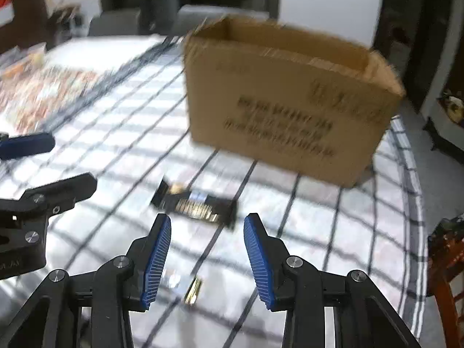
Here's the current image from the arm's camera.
Judging by the image, how wide do you think the black snack bar at column 190, row 203 is?
=> Close to 3.1 centimeters.
Quick one: depth of the cardboard box at column 308, row 102?
=> Somewhere near 19.8 centimeters.
Measure the black snack bar at column 190, row 203 for me, longest side.
=> I'd guess 9.3 centimeters.
Please report the distance between the lens and the black snack bar at column 190, row 203.
=> Maybe 24.1 centimeters.
